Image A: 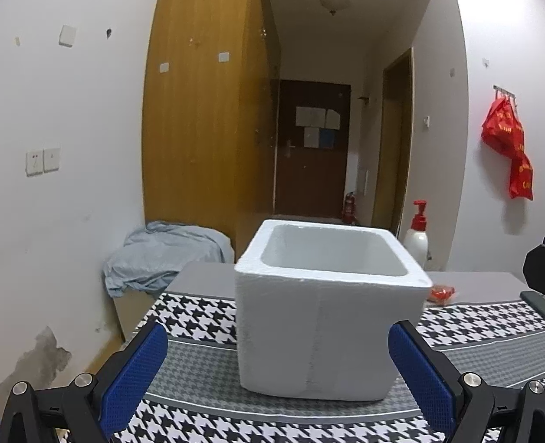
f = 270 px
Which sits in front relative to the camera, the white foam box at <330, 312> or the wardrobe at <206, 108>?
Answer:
The white foam box
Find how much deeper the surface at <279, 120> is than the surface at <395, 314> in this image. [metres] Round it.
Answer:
3.6 metres
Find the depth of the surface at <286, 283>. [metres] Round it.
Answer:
0.2 metres
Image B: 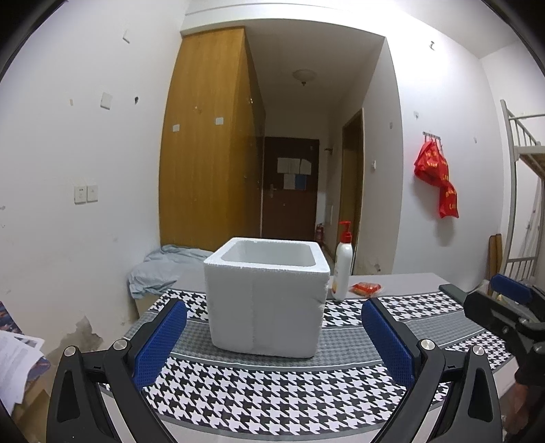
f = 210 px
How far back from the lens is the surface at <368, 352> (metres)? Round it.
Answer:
0.3 metres
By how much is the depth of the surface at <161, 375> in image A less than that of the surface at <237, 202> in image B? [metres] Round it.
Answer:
1.6 metres
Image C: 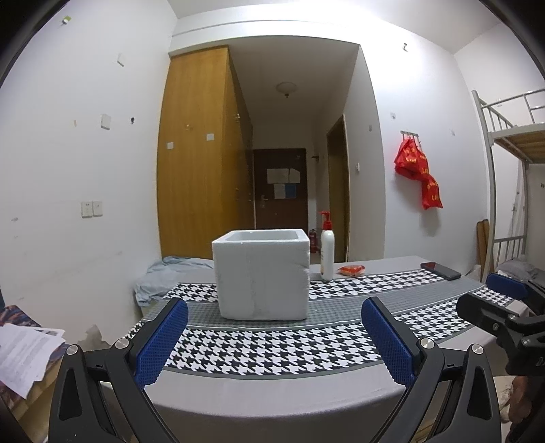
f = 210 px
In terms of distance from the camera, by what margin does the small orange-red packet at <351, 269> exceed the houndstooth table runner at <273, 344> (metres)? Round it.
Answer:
0.3 metres
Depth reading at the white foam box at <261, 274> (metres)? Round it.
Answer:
0.4 metres
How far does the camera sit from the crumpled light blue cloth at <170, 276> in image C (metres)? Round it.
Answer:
1.3 metres
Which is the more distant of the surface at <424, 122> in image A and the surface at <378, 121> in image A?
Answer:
The surface at <378, 121> in image A
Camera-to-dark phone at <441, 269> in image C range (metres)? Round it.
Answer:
0.5 metres
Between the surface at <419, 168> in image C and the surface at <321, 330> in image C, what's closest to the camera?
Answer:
The surface at <321, 330> in image C
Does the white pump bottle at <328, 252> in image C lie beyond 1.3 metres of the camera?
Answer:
Nope
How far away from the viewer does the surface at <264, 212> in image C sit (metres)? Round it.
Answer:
4.2 metres
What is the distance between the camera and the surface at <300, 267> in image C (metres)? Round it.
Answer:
0.4 metres
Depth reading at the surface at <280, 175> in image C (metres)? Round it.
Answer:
4.0 metres
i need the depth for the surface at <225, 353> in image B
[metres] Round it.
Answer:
0.3 metres
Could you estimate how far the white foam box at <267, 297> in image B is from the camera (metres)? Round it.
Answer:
0.3 metres
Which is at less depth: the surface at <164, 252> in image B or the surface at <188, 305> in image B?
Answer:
The surface at <188, 305> in image B
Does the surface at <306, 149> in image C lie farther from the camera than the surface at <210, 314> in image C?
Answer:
Yep
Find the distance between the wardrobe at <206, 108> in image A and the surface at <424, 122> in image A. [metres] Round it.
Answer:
1.5 metres
